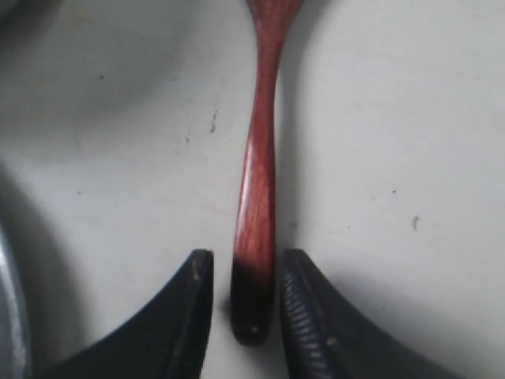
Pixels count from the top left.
Query: Side offset from my fingertips to the spoon located at x=261, y=159 (m)?
Result: Should be 0.004 m to the right.
Query: how far do I still have to push forward to be even with the spoon located at x=261, y=159
Measure in m.
Result: Roughly 0.022 m ahead of the tips.
